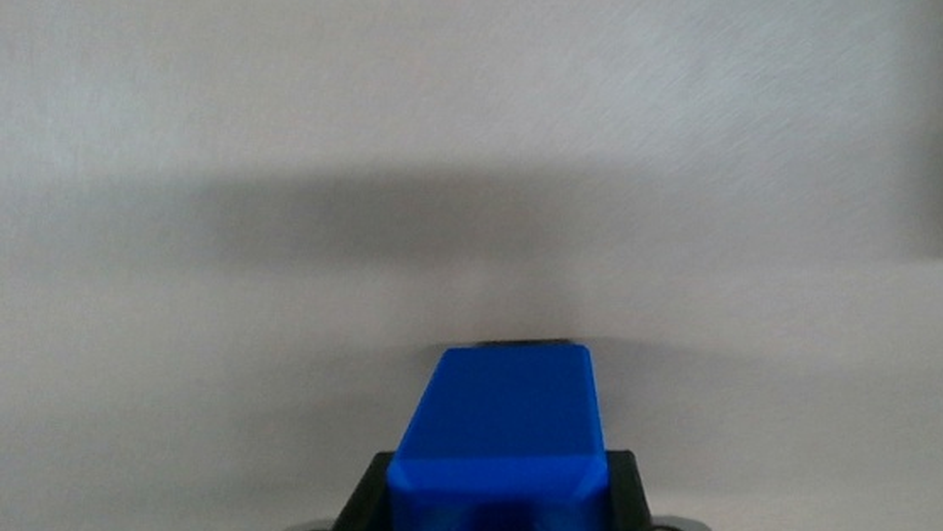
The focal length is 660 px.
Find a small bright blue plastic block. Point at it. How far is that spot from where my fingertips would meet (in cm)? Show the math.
Where the fingertips would meet: at (509, 468), depth ≈ 15.5 cm
Small bright blue plastic block: at (499, 463), depth ≈ 13.3 cm
Forward = object depth - fingertip depth = 13.3 - 15.5 = -2.2 cm
Right of the fingertips ≈ -0.1 cm
Down from the fingertips ≈ -0.9 cm
Straight-line distance = √(forward² + right² + down²) = √((-2.2)² + (-0.1)² + (-0.9)²) = 2.4 cm
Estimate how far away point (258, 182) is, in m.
0.20
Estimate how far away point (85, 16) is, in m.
0.20
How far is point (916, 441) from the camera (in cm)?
21.3
